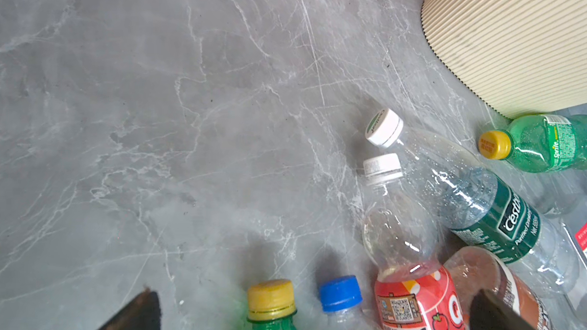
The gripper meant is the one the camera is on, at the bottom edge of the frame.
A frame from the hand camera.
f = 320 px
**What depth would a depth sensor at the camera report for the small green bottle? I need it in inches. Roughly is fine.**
Depth: 14 inches.

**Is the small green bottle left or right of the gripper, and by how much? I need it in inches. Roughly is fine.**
It comes to 10 inches right.

